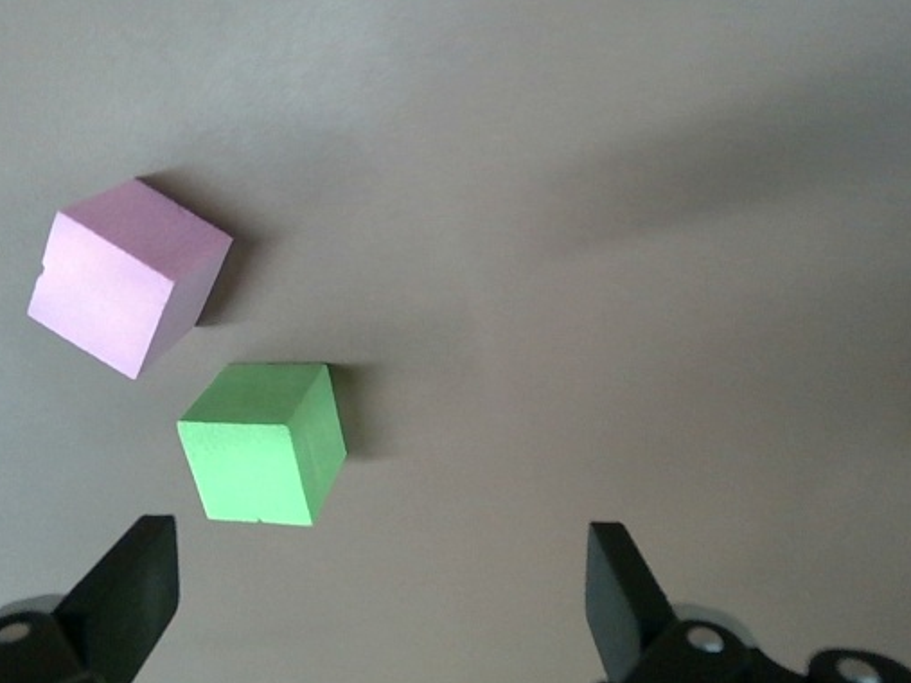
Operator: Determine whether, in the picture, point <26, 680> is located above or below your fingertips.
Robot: below
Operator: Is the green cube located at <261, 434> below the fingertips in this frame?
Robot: no
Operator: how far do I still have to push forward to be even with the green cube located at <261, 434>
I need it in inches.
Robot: 6
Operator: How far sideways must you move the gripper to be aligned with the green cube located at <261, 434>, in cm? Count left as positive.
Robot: 7
